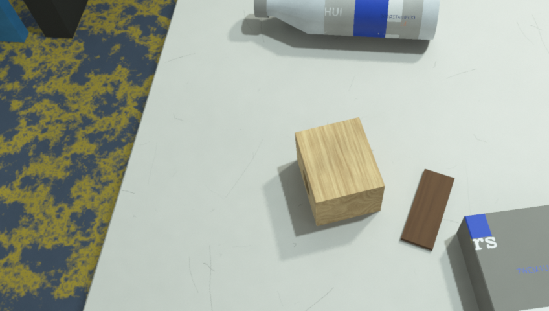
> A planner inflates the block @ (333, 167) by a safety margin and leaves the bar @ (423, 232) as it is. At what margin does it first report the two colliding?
Approximately 0.9in.
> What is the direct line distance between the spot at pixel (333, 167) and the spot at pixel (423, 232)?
Approximately 3.7in.
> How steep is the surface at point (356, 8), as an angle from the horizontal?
Approximately 48°.
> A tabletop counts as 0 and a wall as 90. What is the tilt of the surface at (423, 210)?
Approximately 0°.
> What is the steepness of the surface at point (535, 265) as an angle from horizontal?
Approximately 0°.
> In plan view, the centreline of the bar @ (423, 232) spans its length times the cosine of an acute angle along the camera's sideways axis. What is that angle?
Approximately 67°.
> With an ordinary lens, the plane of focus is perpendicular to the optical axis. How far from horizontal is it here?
Approximately 31°.
